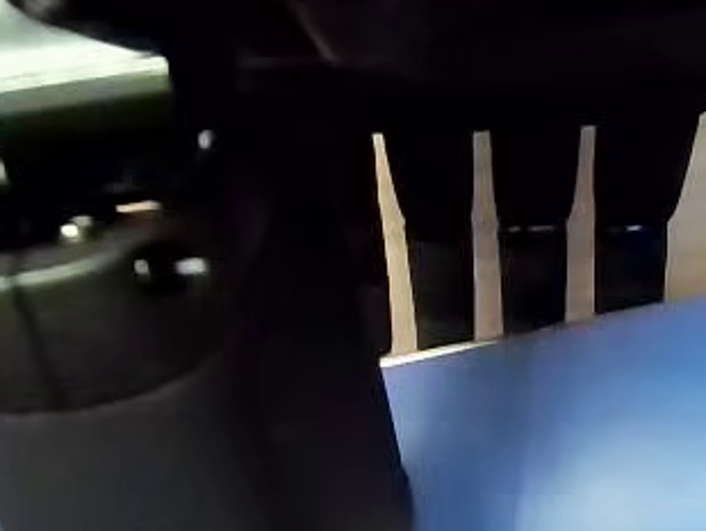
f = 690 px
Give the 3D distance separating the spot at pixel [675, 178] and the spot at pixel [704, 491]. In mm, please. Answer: 50 millimetres
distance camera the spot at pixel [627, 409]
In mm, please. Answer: 86 millimetres
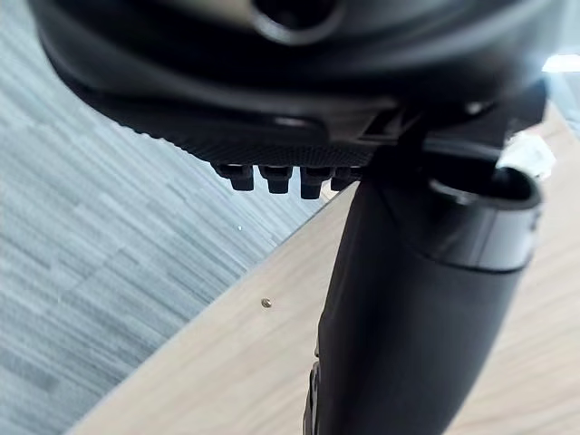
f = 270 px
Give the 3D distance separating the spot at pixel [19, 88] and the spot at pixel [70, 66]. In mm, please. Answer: 1438 millimetres
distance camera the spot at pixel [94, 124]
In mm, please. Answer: 1145 millimetres
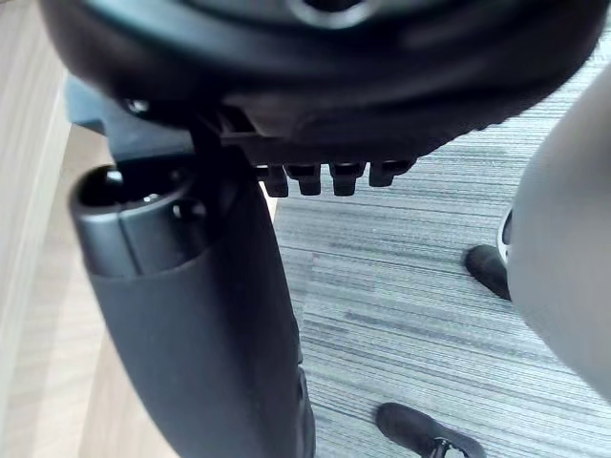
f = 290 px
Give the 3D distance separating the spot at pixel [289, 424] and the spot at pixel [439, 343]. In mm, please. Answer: 558 millimetres
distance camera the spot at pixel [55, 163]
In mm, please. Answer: 268 millimetres
